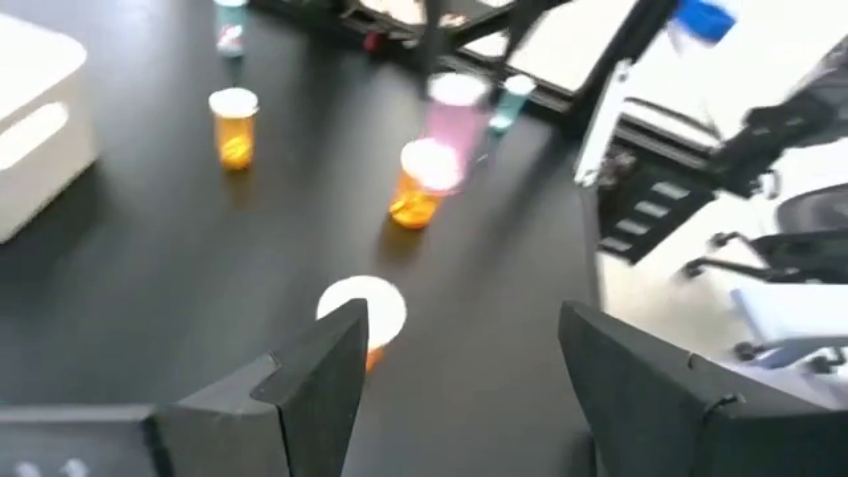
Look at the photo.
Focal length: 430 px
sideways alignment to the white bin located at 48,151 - Left: 264 mm
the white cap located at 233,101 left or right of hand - Left
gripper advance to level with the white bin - 189 mm
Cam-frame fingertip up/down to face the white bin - Up
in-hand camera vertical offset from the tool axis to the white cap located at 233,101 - Up: 45 mm
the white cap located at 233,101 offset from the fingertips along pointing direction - 246 mm
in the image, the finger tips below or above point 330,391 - Above
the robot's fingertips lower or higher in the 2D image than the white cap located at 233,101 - Lower
